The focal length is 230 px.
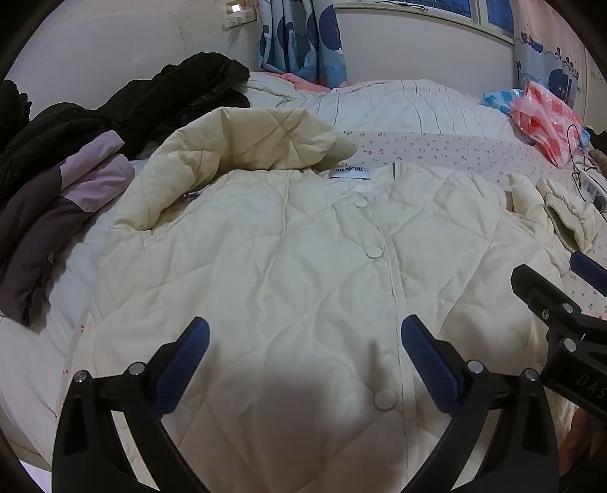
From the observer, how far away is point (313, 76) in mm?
739

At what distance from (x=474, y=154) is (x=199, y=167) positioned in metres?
0.440

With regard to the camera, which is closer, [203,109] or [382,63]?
[203,109]

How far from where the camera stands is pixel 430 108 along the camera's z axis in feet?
1.588

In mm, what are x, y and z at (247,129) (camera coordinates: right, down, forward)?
(-71, -154, 254)

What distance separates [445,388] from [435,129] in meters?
0.515

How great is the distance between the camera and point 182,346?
0.086 metres

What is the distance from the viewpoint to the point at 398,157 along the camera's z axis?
315mm

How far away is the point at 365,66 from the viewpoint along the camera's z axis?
718 millimetres

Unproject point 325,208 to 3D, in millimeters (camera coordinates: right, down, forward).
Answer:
(20, -44, 224)

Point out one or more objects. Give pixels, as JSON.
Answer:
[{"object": "cream quilted jacket", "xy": [288, 266]}]

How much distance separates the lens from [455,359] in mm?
73

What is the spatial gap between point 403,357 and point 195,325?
0.376 ft

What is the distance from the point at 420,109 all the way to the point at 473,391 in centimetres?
66.5

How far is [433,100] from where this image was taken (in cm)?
51.3

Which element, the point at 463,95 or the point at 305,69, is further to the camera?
the point at 305,69

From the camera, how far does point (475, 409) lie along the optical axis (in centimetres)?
4.6

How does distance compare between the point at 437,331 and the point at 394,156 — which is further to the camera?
the point at 394,156
